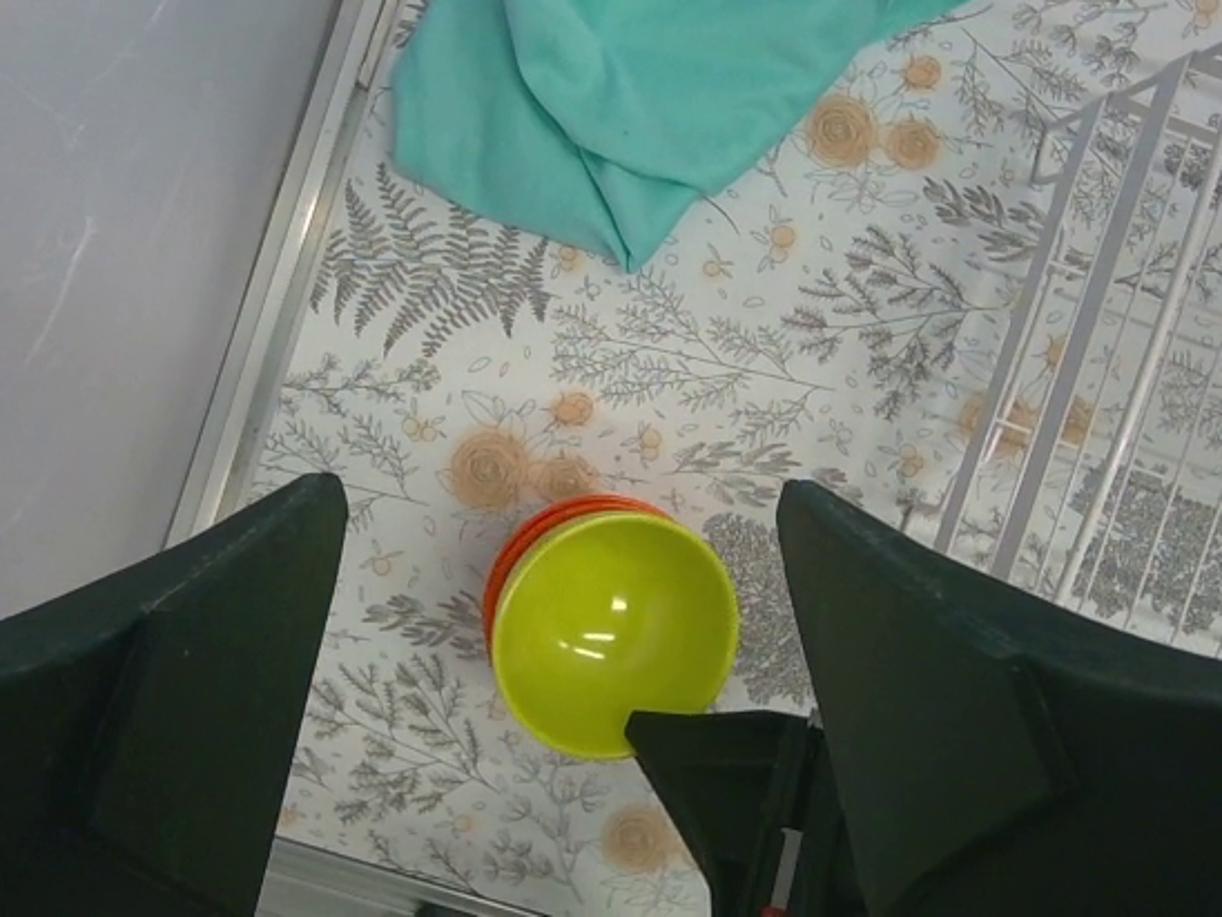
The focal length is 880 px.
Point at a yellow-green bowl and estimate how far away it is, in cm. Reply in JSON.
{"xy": [616, 621], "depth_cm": 41.6}
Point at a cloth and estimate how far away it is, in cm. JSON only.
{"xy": [645, 12], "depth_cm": 45.0}
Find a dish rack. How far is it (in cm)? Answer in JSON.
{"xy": [1107, 476], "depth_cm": 33.9}
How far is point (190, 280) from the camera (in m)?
0.430
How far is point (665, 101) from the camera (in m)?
0.449
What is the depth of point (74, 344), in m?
0.341
